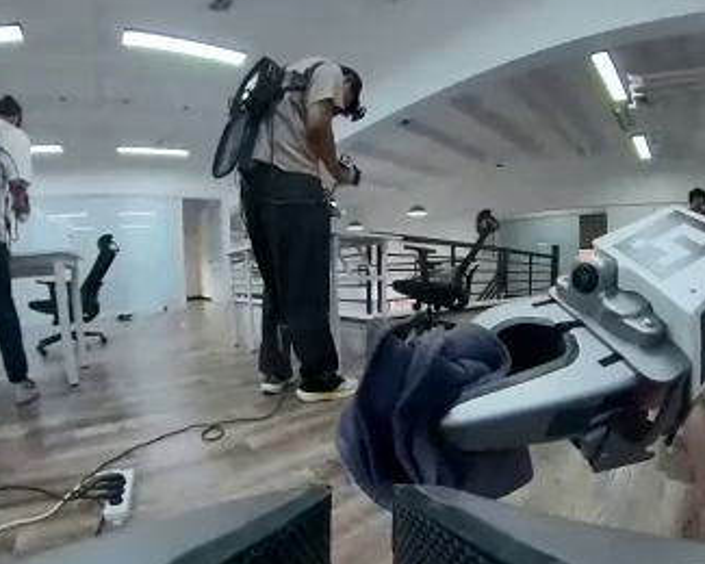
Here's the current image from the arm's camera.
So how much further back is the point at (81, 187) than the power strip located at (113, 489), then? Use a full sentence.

From the camera, the point at (81, 187) is more distant than the power strip located at (113, 489) by 3.43 metres.

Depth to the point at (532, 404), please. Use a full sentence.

The image puts the point at (532, 404) at a depth of 0.13 metres.

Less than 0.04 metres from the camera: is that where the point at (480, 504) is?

Nope

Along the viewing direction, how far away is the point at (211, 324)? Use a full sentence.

From the viewpoint of this photo, the point at (211, 324) is 3.65 metres away.

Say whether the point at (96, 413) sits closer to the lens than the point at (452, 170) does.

Yep

